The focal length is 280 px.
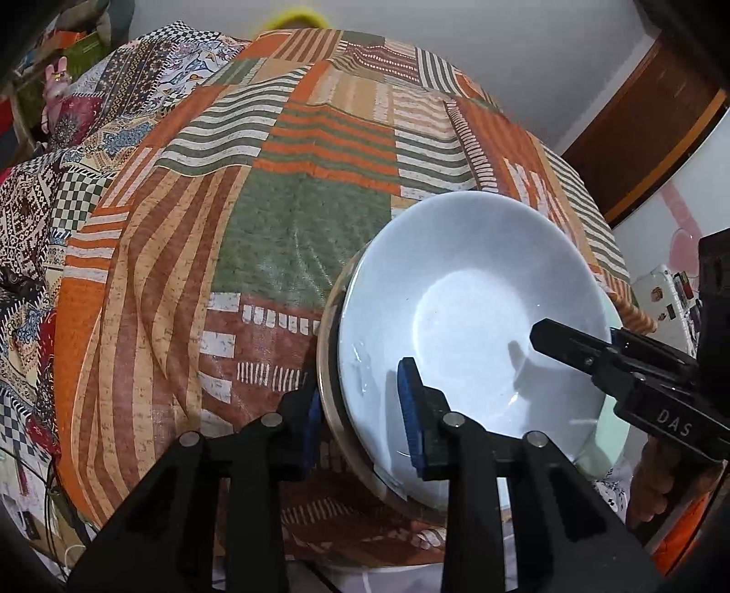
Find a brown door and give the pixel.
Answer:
(639,137)

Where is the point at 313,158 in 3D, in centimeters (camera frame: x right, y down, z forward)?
(-4.1, -10.5, 19.6)

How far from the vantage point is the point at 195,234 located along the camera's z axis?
0.151 metres

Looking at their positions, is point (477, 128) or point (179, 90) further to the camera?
point (179, 90)

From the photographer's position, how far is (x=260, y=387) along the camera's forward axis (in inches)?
4.87

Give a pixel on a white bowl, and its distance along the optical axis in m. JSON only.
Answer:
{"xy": [479, 297], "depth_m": 0.150}

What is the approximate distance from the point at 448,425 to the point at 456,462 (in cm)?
1.3

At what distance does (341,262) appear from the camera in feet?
0.545

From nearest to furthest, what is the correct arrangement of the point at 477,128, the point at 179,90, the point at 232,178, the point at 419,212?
1. the point at 419,212
2. the point at 232,178
3. the point at 477,128
4. the point at 179,90

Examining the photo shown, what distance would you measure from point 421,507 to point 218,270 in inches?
5.91

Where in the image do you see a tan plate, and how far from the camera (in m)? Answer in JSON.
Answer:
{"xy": [326, 365], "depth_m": 0.096}

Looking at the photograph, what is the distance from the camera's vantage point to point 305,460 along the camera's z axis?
68 millimetres

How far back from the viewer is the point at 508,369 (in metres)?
0.144

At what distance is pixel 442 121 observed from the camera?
29.0cm

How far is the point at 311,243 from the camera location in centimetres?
16.5

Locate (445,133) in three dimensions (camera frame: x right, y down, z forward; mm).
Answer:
(92, -188, 278)

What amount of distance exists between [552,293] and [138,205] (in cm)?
26.8

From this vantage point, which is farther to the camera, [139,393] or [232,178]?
[232,178]

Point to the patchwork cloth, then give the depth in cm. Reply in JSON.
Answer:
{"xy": [297, 228], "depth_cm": 16.5}

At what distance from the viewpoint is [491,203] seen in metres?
0.123

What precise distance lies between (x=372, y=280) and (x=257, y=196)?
4.34 inches
